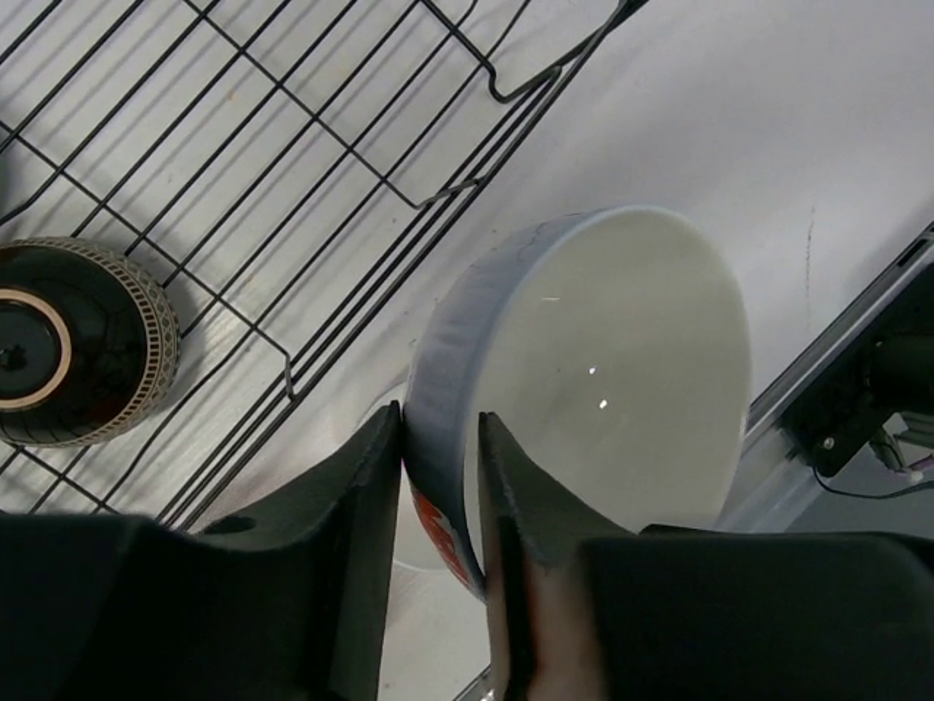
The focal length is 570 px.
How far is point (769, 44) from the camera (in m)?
0.421
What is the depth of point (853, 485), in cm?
48.2
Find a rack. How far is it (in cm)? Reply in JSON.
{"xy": [296, 203], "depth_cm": 35.3}
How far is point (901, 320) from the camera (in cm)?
46.0
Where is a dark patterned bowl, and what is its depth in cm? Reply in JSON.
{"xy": [89, 324], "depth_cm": 26.4}
